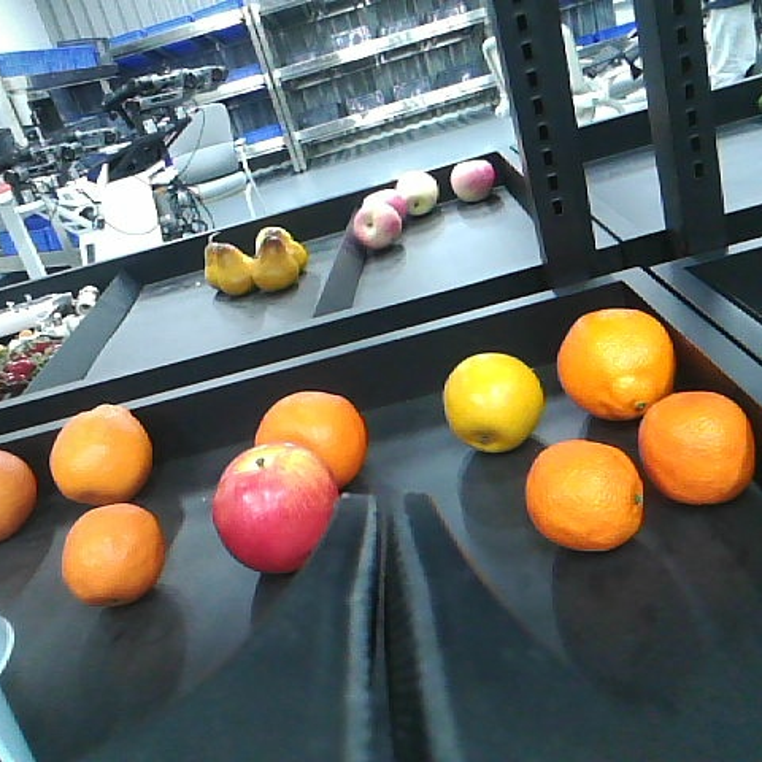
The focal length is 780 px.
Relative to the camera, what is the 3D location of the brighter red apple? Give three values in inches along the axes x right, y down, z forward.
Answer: (-2.8, 4.0, 21.1)
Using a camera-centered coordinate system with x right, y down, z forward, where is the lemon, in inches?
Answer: (3.7, 1.3, 25.1)
